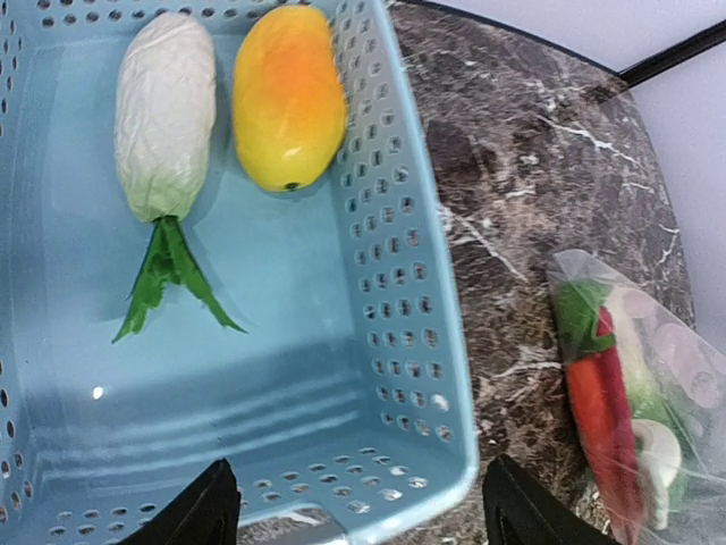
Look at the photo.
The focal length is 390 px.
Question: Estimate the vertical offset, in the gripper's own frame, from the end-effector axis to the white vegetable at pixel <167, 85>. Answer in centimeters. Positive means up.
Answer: 10.5

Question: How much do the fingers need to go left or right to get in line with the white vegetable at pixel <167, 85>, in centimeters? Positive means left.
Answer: 9.0

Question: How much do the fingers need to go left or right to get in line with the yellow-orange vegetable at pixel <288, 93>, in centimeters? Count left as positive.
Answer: 3.5

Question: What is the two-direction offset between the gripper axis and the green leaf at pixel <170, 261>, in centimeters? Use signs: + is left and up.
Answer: [8.8, 2.4]

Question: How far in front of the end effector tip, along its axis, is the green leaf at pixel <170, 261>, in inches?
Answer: 3.6

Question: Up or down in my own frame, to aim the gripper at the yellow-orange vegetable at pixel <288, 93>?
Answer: up

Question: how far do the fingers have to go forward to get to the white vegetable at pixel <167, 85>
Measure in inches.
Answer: 4.4

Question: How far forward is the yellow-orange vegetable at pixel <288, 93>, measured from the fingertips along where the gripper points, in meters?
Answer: 0.134

